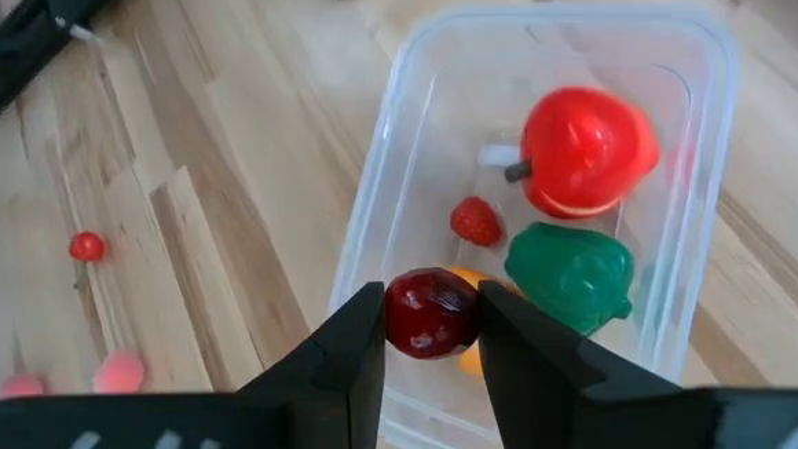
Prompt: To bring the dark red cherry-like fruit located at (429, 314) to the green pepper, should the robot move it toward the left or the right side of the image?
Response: Right

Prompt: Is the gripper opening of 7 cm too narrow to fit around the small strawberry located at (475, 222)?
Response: No

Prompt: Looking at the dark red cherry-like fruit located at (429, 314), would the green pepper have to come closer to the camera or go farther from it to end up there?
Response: Closer

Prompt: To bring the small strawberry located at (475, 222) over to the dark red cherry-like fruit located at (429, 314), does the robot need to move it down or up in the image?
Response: Down

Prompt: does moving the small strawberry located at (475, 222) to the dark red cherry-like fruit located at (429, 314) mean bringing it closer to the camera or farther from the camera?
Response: Closer

